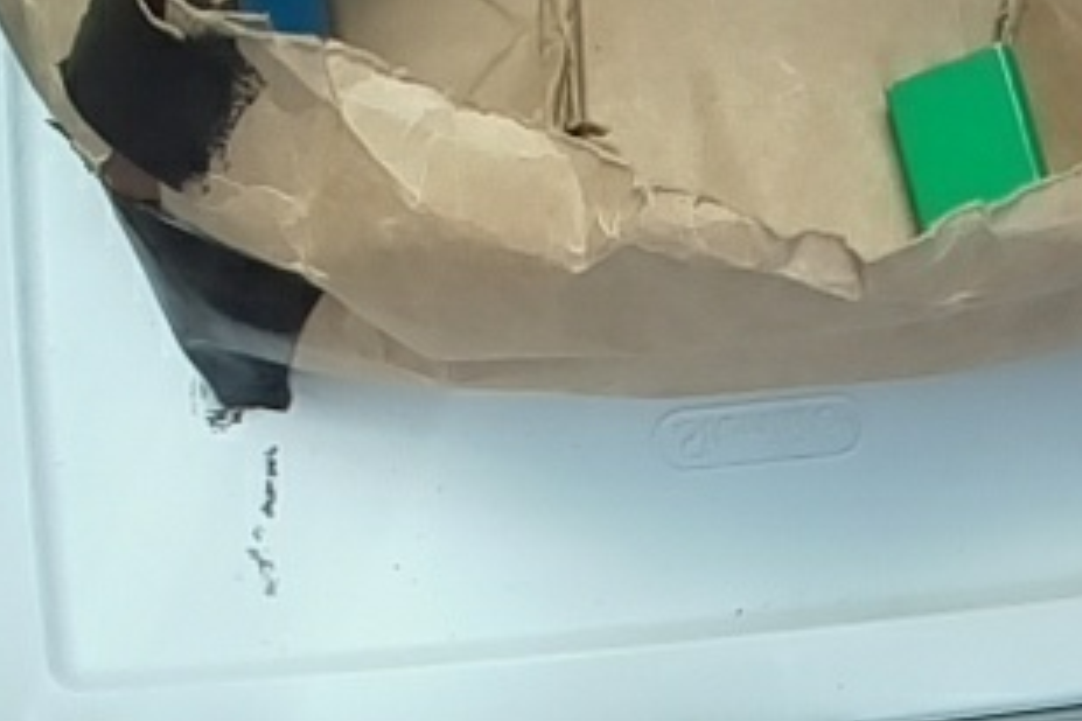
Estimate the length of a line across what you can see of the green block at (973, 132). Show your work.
Physical size ≈ 3.0 cm
Endpoints: (898, 158), (1027, 115)
Size in the image = sqrt((1027 - 898)^2 + (158 - 115)^2) = 136 px
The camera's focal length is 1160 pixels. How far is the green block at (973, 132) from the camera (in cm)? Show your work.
Distance = focal length * physical size / size in the image = 1160 * 3.0 / 136 = 25.6 cm
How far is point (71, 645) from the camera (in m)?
0.278
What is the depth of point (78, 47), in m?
0.162
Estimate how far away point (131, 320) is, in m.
0.283
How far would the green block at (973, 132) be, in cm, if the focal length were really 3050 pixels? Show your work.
Distance = focal length * physical size / size in the image = 3050 * 3.0 / 136 = 67.3 cm
